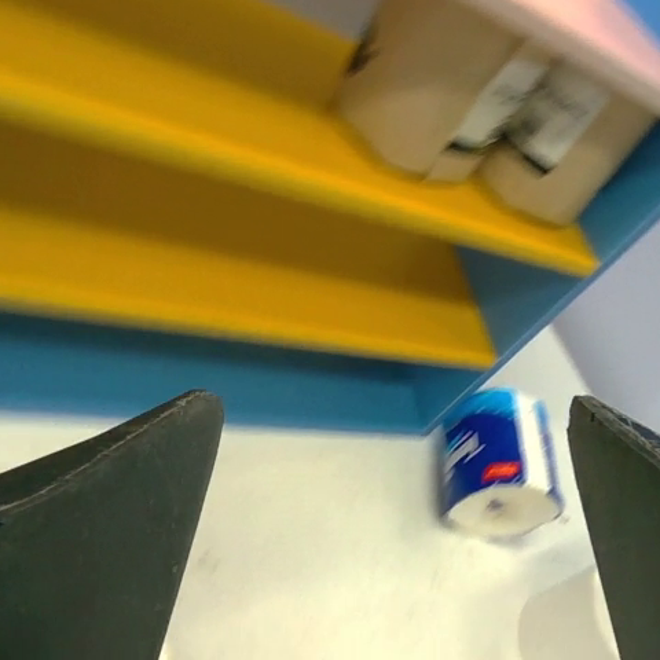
the tan-wrapped roll @ column 446, row 72 vs the blue-and-white roll @ column 502, row 495 nearest fingers: The tan-wrapped roll.
